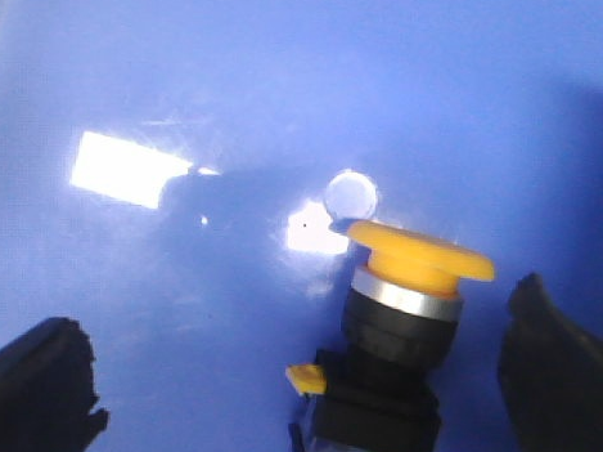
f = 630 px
Which one is farther, camera-wise: the spot at pixel (251,174) or the spot at pixel (315,411)?
The spot at pixel (251,174)
In the actual world, the spot at pixel (315,411) is how far from the button @ (392,367)? A rough figure will do.
Approx. 2 cm
What's the distance to the spot at pixel (109,206) from the camera position? A rough figure will do.
Approx. 18 cm
distance from camera to the button @ (392,367)? A rough figure will do.
Approx. 16 cm
Give me the depth of the spot at pixel (300,419). A rough figure will do.
Approx. 18 cm
Judging from the image, how far is the spot at pixel (109,206) from the spot at pixel (251,174)? A rough figure will do.
Approx. 4 cm
i need the depth for the spot at pixel (478,206)
A rough figure will do.
Approx. 19 cm
How far does the spot at pixel (41,58) lie from the point of view of this shot? A rough figure will do.
Approx. 18 cm
